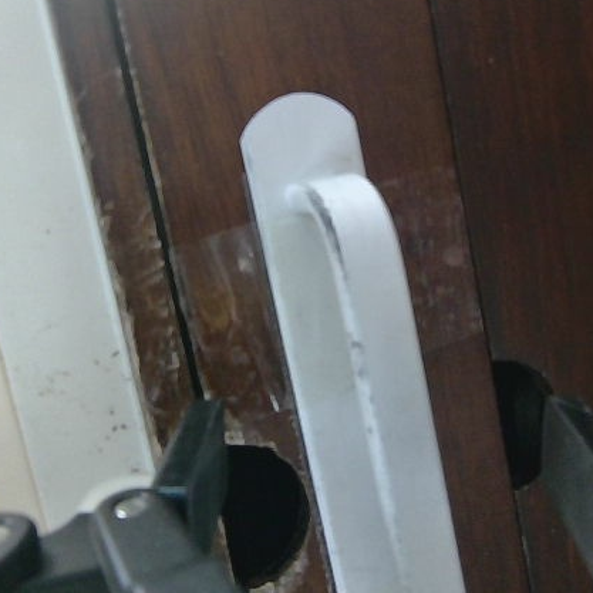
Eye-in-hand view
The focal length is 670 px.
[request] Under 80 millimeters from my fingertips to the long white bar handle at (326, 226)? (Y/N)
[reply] Y.
